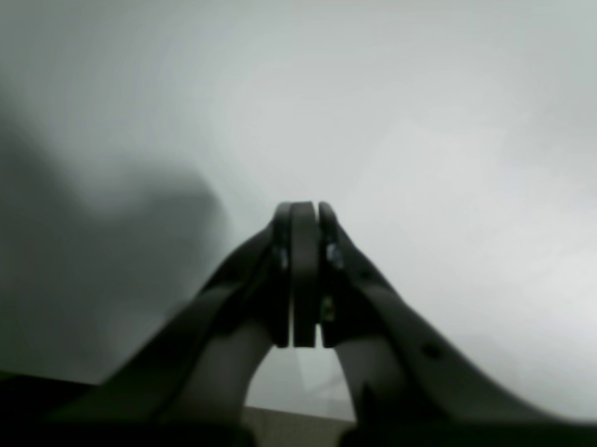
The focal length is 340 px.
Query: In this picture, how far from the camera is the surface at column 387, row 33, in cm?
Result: 18 cm.
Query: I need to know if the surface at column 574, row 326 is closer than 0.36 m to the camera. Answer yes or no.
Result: Yes.
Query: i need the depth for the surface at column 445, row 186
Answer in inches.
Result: 7 in.
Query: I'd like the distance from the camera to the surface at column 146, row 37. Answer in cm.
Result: 22 cm.
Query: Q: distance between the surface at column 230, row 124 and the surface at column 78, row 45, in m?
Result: 0.13 m.
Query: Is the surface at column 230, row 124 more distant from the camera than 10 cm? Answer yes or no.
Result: Yes.
